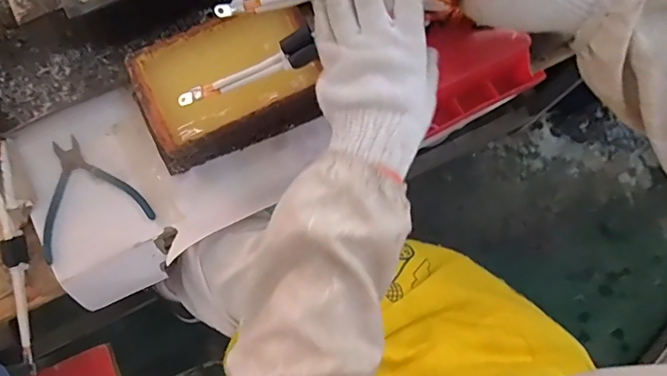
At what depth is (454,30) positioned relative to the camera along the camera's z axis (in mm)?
485

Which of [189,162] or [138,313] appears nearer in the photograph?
[189,162]

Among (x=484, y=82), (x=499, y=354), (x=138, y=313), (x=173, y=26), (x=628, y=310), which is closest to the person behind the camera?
(x=499, y=354)

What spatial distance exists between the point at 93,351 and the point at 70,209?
177 millimetres

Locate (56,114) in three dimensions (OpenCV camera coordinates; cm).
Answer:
(-33.8, -9.0, 55.7)

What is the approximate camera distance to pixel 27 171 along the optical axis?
527 mm

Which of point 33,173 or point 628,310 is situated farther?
point 628,310

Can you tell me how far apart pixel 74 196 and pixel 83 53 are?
187mm

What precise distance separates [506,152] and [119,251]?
1.213 m

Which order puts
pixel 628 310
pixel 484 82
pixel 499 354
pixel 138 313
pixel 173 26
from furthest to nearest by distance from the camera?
pixel 628 310, pixel 138 313, pixel 173 26, pixel 484 82, pixel 499 354

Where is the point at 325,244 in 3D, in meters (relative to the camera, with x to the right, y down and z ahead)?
(-0.006, 0.038, 0.310)

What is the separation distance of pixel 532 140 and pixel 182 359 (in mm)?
1201

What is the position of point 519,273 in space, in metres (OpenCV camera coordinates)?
(0.531, 0.248, 1.390)

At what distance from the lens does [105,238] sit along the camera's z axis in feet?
1.704

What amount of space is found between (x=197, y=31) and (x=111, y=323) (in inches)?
37.00

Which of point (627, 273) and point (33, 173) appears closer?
point (33, 173)

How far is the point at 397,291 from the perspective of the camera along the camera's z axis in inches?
19.01

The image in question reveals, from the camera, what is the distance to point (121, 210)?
52.7cm

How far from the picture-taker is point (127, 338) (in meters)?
1.198

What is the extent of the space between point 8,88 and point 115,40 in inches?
5.77

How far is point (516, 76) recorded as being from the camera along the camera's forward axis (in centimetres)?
51.3

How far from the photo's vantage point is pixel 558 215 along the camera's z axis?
1.408 metres

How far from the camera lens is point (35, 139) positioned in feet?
1.782
